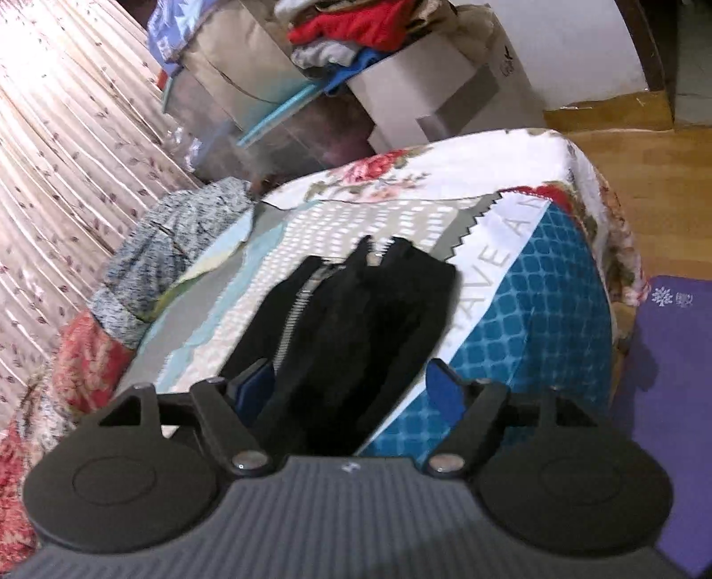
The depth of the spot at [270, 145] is 658 millimeters.
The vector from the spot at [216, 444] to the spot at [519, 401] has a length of 73 millimeters.
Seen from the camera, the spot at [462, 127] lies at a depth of 409 millimeters.
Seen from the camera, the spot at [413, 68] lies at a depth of 356 millimeters.
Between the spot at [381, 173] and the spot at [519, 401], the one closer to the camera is the spot at [519, 401].
